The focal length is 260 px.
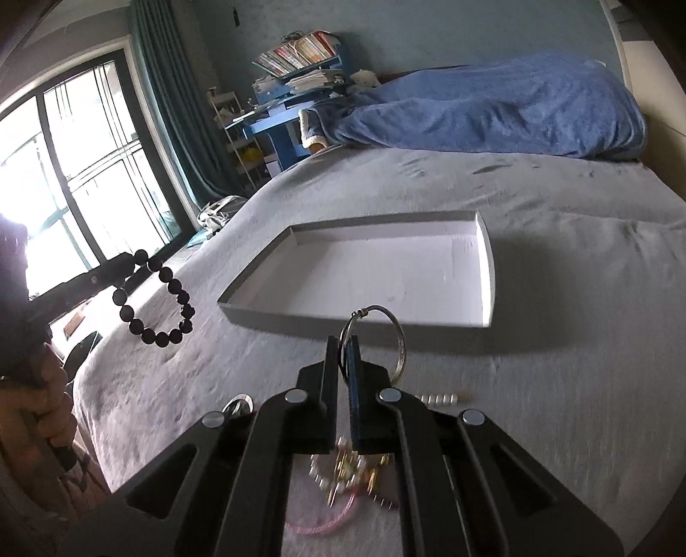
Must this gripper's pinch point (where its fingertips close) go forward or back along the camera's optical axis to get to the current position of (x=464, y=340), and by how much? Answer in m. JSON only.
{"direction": "forward", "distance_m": 0.048}

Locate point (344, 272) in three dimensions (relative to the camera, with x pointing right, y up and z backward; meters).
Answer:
(0.005, 0.011, -0.333)

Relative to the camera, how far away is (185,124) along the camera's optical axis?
1.49 metres

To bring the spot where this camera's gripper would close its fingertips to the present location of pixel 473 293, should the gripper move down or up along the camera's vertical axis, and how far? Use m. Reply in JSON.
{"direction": "up", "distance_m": 0.024}

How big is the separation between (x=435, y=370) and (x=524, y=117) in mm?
910

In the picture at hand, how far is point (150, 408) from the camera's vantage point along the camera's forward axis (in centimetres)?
22.5

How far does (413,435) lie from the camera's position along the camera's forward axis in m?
0.06

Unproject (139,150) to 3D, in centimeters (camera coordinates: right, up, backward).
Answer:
(-155.2, 101.6, -141.2)

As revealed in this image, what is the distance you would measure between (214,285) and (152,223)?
1886mm

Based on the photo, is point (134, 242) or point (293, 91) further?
point (134, 242)

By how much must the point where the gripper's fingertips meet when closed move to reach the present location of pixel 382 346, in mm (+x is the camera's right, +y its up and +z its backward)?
(35, -19, -90)

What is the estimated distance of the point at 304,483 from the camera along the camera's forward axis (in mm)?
143

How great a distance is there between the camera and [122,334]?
36.1cm

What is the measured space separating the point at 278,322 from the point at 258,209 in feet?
1.55

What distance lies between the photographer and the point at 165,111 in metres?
1.31

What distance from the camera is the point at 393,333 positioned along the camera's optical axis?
204mm

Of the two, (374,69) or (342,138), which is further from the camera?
(374,69)

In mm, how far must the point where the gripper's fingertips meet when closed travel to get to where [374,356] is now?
100

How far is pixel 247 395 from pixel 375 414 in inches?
7.50

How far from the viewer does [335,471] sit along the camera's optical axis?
145 mm

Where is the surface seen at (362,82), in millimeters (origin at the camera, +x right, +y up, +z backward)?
(143, 1232, -1298)

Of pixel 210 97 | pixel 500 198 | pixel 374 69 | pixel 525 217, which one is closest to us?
pixel 525 217

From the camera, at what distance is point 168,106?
130.7cm

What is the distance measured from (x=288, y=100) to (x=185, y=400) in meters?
1.55

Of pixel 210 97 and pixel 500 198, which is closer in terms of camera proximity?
pixel 500 198

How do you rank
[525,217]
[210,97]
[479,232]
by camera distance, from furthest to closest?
[210,97], [525,217], [479,232]

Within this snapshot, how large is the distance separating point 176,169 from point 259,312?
2.02m
